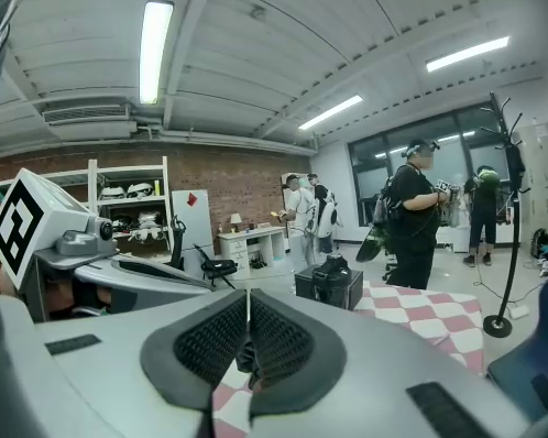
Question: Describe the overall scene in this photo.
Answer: A wide-angle view shows a workshop-like room with a brick wall, shelves of equipment, large windows and bright ceiling lights. Several people are standing in the room, some with gear on their backs or in their hands. In the foreground are dark, textured gripper jaws above a checkered cloth.

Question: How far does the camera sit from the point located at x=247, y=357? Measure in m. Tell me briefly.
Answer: 0.29 m from the camera.

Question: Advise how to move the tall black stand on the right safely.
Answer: Hold it firmly by the upright pole and keep it vertical so it doesn't tip over.

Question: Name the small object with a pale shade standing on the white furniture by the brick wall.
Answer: A table lamp.

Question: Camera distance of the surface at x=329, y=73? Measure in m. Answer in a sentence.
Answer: I'd say 1.92 m.

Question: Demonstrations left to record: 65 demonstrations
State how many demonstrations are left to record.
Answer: There are 65 demonstrations left to record.

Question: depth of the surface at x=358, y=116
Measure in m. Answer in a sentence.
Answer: It's 3.30 m away.

